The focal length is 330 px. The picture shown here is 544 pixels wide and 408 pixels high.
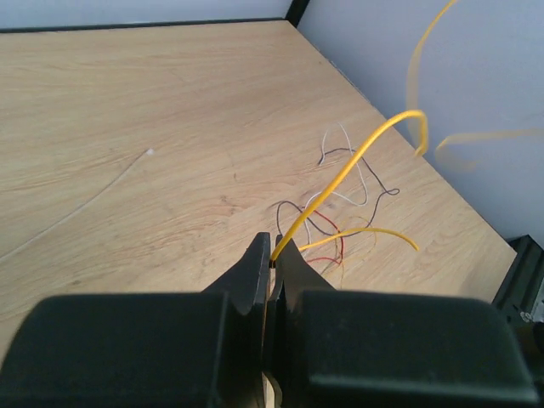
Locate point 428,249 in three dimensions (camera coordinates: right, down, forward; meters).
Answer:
(0.252, 0.072, 0.533)

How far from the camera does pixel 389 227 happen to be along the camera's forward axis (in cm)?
52.5

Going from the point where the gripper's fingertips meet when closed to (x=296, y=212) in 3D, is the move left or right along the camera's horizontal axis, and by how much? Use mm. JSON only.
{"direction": "right", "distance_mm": 39}

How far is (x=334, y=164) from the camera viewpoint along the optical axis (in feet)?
1.83

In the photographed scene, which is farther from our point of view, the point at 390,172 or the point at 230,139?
the point at 390,172

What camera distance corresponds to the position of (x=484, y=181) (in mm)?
685

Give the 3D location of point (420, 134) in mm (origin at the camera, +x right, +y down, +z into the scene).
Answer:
(330, -157, 739)

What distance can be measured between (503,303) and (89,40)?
755 millimetres

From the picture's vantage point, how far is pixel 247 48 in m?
0.65

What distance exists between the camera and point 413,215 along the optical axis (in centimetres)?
56.5

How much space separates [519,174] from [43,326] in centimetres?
78.8

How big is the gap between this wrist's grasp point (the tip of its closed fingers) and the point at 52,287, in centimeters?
25.4

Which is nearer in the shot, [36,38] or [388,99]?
[36,38]

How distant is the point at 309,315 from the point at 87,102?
48.9 centimetres

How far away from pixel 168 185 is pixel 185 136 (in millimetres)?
90

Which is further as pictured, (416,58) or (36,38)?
(416,58)

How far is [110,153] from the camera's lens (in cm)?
40.3

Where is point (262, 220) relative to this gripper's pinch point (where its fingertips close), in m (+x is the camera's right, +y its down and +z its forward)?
(-0.007, 0.003, 0.287)

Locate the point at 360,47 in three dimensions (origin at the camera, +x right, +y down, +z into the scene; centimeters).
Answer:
(20.3, -36.2, 75.8)

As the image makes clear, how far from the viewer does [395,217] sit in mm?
544

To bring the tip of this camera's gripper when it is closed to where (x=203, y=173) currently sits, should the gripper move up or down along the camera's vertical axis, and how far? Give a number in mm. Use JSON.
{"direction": "up", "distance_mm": 59}

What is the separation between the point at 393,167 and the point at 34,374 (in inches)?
25.36

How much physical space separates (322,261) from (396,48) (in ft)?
1.73

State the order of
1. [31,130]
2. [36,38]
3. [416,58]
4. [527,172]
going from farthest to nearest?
[416,58] → [527,172] → [36,38] → [31,130]

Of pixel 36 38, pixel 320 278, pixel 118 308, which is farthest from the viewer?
pixel 36 38

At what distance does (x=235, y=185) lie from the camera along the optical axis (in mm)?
450

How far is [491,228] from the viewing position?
0.64 m
